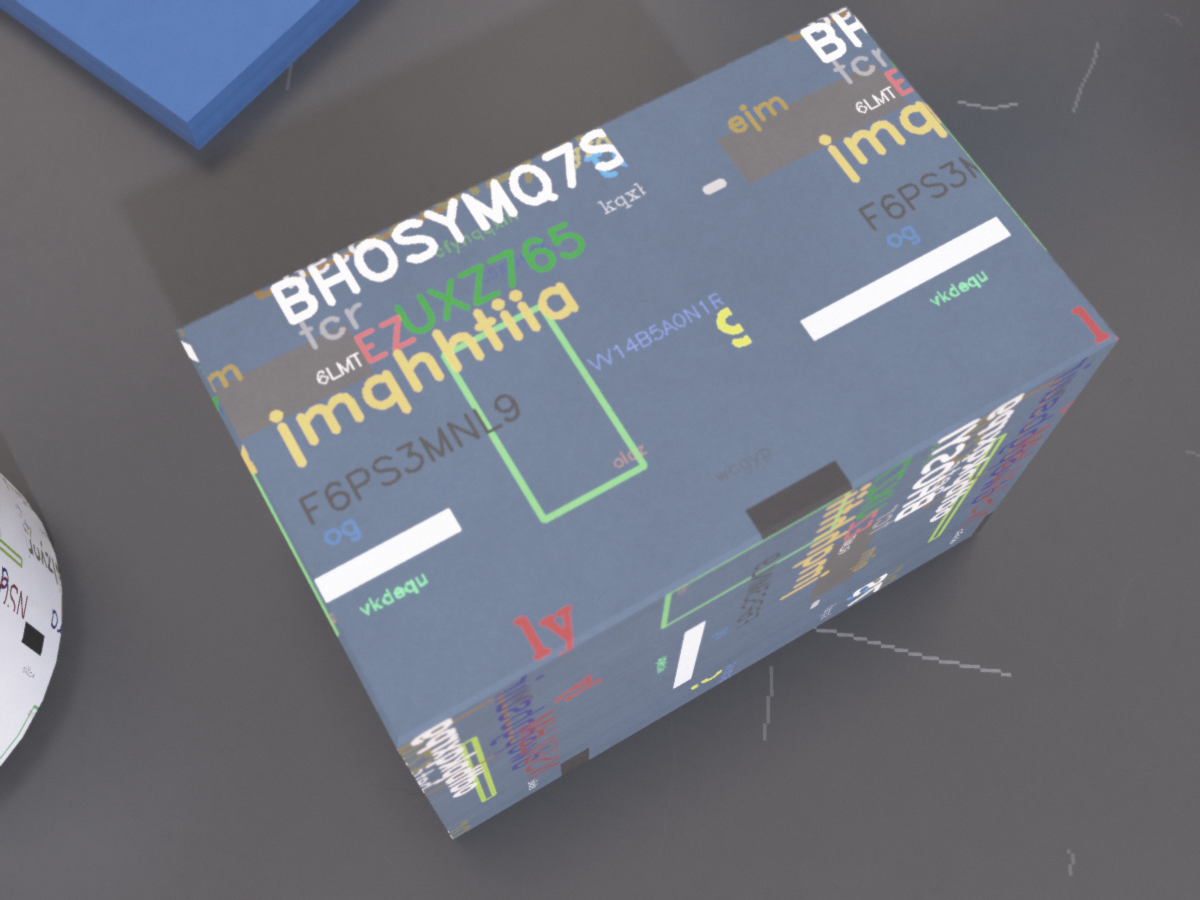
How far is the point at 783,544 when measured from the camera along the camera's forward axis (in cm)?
19.3

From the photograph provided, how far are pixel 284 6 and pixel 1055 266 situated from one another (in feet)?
0.59

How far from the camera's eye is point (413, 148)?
302 mm

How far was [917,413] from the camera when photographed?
192 millimetres

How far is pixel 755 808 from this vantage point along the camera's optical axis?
248mm

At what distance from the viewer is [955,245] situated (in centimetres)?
20.2

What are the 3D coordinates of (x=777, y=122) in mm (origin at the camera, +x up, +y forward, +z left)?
(48, 210, -26)

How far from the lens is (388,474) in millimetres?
188

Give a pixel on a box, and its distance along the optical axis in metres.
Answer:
(647,406), 0.192 metres

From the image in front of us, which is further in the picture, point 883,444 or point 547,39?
point 547,39

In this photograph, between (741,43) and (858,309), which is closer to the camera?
(858,309)

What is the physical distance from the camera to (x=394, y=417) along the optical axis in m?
0.19

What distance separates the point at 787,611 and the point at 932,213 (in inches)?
2.73

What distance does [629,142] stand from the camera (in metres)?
0.21

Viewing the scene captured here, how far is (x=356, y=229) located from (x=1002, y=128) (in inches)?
5.46

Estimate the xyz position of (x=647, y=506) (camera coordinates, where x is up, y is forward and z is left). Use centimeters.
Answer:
(-0.7, 18.6, -0.6)

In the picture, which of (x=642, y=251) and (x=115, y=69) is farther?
(x=115, y=69)

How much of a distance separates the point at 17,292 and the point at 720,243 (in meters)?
0.16
